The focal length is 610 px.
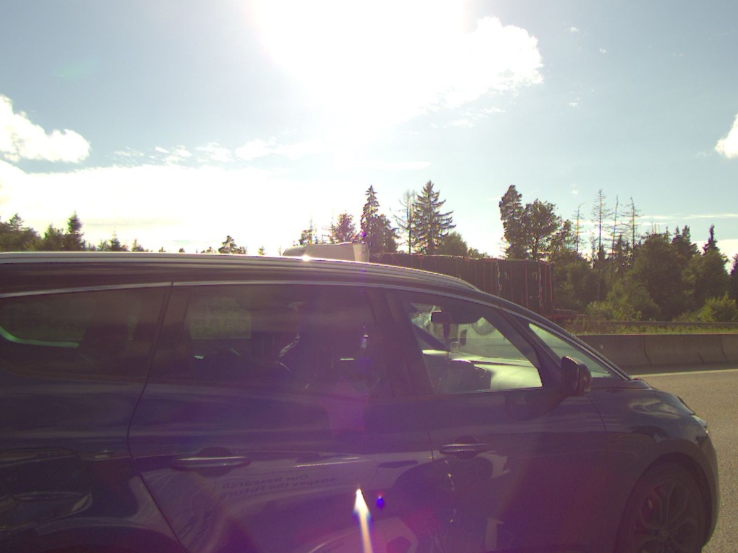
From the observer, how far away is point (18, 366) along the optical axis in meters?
2.58

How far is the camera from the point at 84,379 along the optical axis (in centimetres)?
183

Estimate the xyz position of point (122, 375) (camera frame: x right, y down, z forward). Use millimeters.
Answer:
(-756, 291, 1835)

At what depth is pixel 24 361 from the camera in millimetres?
2591

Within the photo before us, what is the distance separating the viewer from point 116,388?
1.76m

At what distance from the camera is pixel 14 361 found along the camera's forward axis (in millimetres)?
2593

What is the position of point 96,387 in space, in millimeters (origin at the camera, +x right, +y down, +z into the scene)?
(-817, 320, 1789)

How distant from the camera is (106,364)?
188cm

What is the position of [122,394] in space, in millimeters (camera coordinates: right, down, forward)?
(-739, 340, 1790)

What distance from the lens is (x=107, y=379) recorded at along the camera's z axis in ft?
5.83

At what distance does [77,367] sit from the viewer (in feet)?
5.97

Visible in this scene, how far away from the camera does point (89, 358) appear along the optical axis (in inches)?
74.3
